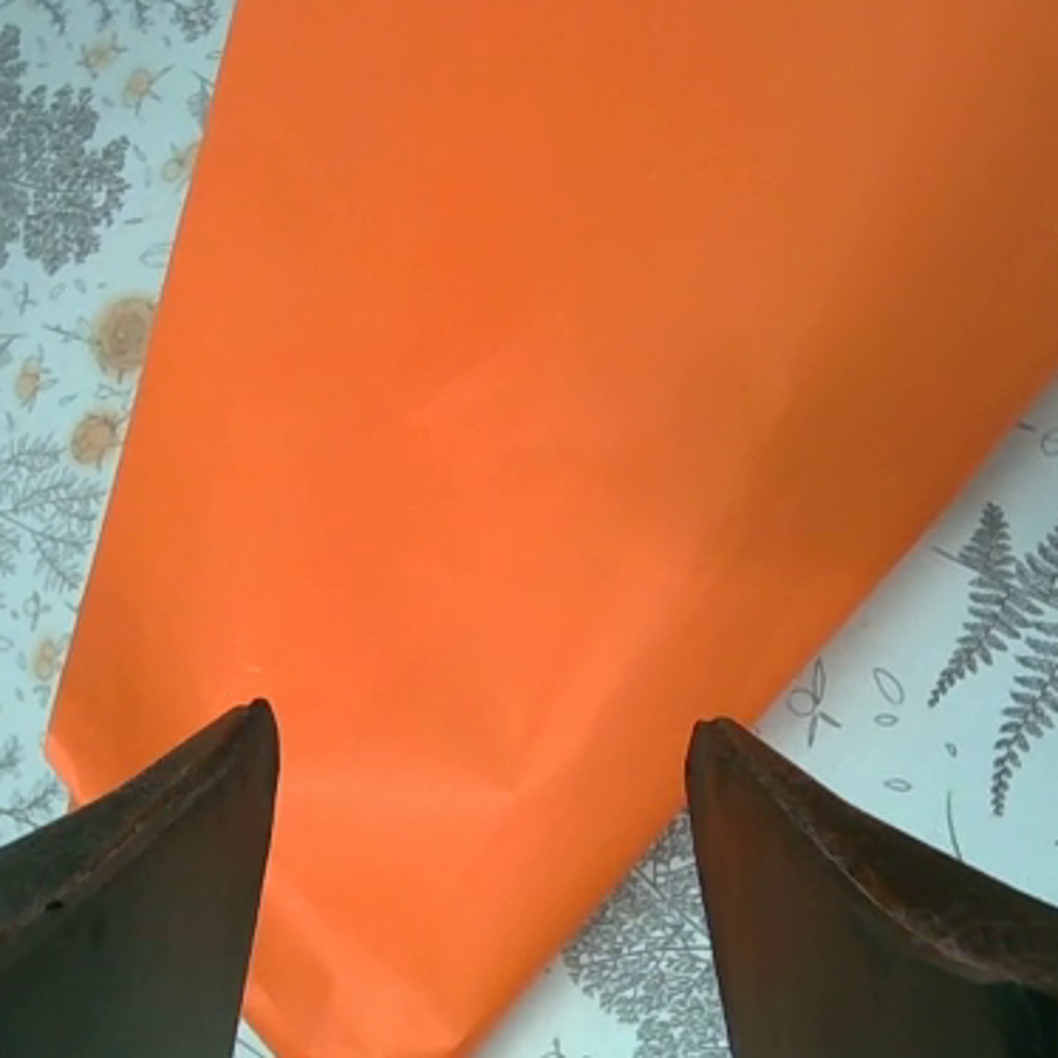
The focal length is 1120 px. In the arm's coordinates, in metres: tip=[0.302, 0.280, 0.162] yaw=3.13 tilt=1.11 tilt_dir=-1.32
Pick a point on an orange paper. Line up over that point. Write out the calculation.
Orange paper: pixel (629, 261)
Going straight down, the gripper lands at: (761, 768)
Error right in the picture ≈ -0.010 m
Error up in the picture ≈ 0.112 m
Picture right, in the arm's axes = (cos(yaw), sin(yaw)) = (cos(3.13), sin(3.13)) = (-1.000, 0.012)
Picture up, in the arm's axes = (-sin(yaw), cos(yaw)) = (-0.012, -1.000)
Move = error right × picture right + error up × picture up = -0.010 × (-1.000, 0.012) + 0.112 × (-0.012, -1.000) = (0.009, -0.112) m
New position = tip + move = (0.302, 0.280) + (0.009, -0.112) = (0.311, 0.168) m
Distance to move = √(0.009² + (-0.112)²) = 0.112 m
Lined up before moving (within 0.02 m)? 0.112 ≥ 0.02, so no
